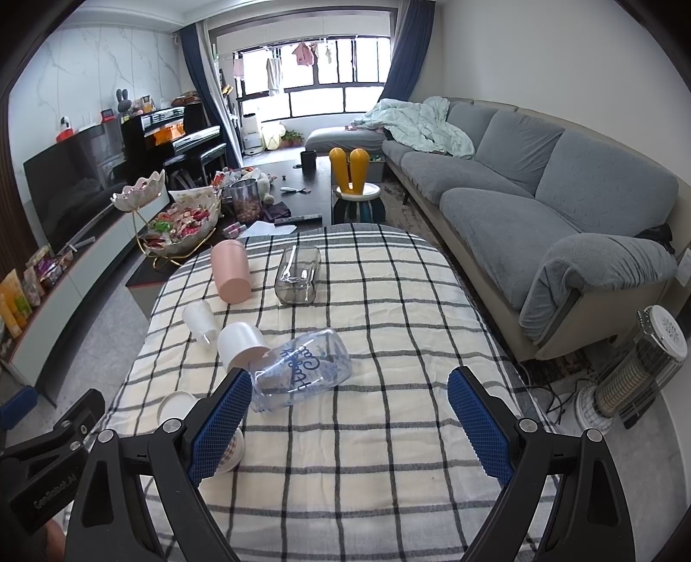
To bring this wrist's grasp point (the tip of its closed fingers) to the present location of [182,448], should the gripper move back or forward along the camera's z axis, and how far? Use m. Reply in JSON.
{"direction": "back", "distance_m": 0.070}

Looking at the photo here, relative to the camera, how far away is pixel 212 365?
1.114ft

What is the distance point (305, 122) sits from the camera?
392.5cm

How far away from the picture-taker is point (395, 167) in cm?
188.3

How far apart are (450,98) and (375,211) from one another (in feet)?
6.398

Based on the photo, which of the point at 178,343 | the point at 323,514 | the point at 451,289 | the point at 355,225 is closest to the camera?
the point at 323,514

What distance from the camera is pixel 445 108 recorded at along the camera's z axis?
1997 millimetres

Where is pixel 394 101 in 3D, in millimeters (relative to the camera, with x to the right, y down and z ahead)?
(473, -2071, 2239)

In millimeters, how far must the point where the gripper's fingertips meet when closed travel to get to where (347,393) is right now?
198

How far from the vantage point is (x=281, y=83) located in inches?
125.41

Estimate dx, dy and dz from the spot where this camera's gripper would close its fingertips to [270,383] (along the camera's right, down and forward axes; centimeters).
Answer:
(-8.3, 5.3, 12.8)

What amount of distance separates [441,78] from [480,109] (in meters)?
1.328

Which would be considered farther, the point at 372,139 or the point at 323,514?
the point at 372,139

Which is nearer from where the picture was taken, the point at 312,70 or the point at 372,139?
the point at 372,139

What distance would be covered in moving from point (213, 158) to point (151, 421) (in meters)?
2.938

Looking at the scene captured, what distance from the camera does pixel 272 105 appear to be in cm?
363.2

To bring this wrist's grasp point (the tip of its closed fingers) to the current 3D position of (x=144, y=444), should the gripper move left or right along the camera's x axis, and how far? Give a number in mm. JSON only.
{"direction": "left", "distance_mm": 63}

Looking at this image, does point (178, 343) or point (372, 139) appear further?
point (372, 139)

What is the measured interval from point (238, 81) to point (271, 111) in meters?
0.887

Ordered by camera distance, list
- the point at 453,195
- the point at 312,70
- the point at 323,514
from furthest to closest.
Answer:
the point at 312,70 > the point at 453,195 > the point at 323,514

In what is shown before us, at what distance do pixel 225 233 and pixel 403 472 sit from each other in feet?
2.695

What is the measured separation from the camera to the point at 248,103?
351.8 centimetres

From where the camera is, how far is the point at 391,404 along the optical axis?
0.297m

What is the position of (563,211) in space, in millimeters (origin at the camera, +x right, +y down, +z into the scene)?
(1006, -403, 902)

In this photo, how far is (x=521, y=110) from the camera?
50.09 inches

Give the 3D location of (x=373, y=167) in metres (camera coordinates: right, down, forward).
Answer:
(0.215, -1.166, 2.197)

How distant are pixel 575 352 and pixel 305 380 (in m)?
1.174
